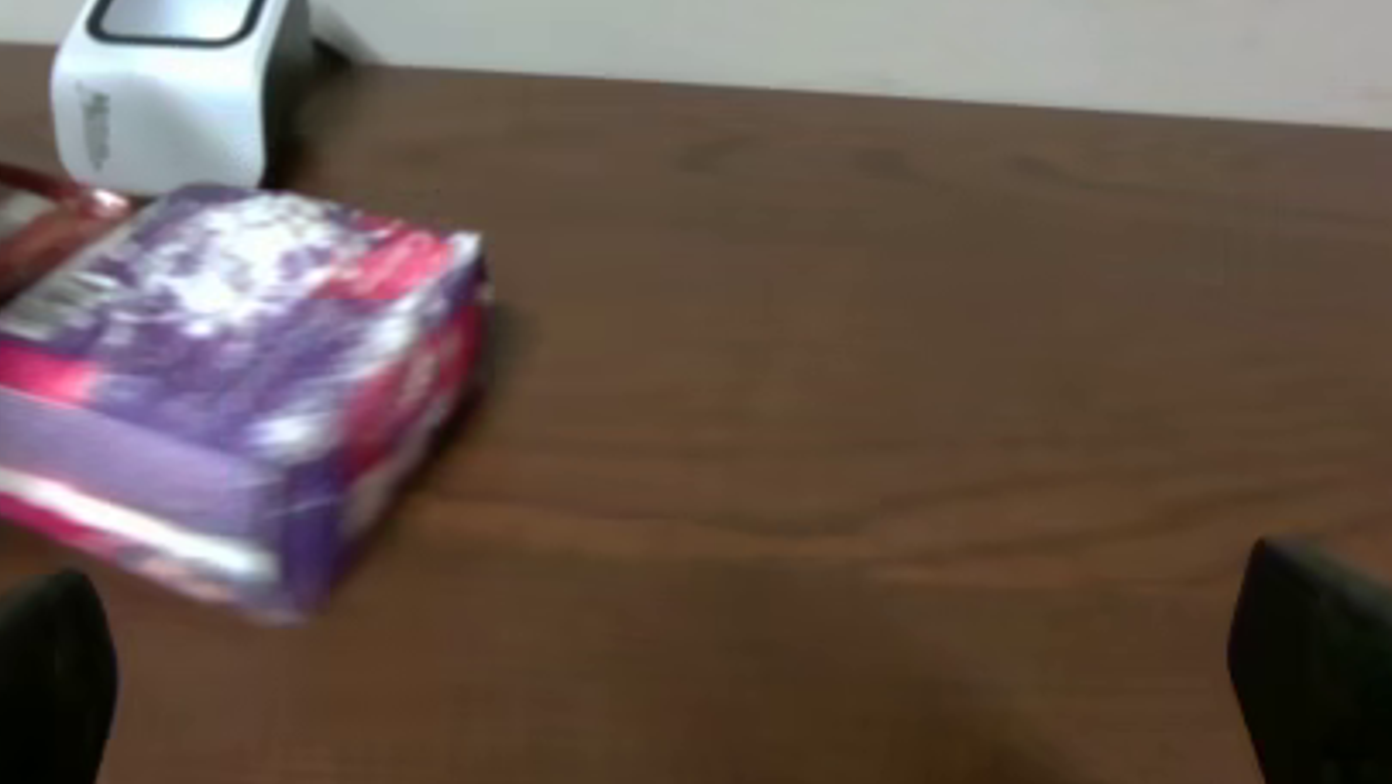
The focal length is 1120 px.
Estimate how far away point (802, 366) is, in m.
0.397
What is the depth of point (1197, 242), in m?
0.486
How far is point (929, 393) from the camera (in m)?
0.387
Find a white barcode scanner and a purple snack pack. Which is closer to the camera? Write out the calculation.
White barcode scanner: at (183, 56), depth ≈ 45.5 cm
Purple snack pack: at (197, 400), depth ≈ 28.0 cm
Comparison: 28.0 < 45.5
Closer: purple snack pack
